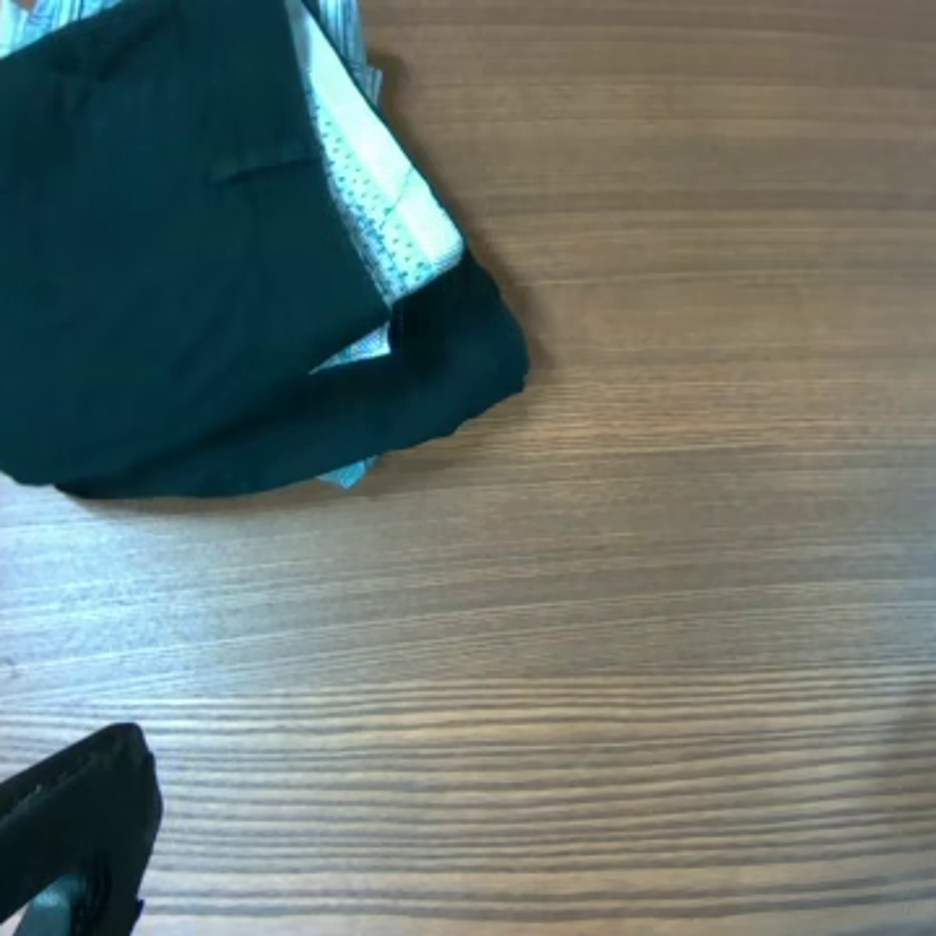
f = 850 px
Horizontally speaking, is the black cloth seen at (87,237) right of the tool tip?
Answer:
Nope.
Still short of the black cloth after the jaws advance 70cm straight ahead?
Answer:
Nope.
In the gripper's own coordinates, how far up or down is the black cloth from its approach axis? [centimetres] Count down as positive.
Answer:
-0.4
